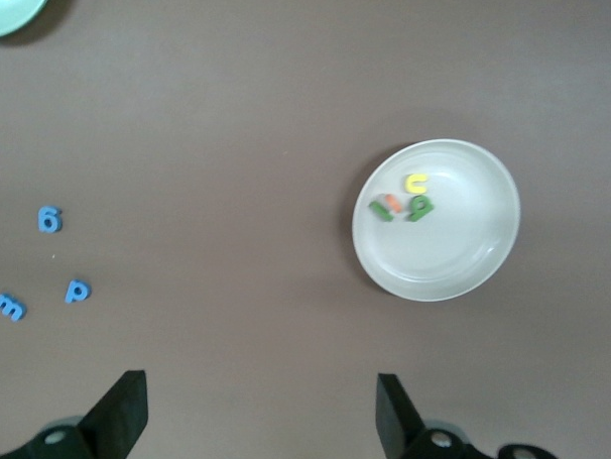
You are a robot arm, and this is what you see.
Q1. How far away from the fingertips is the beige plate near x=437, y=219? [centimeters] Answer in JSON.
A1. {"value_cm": 38.1}

